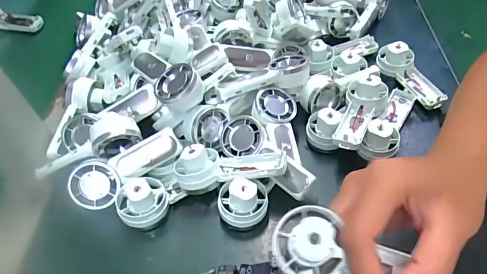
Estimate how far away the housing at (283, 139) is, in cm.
33.8
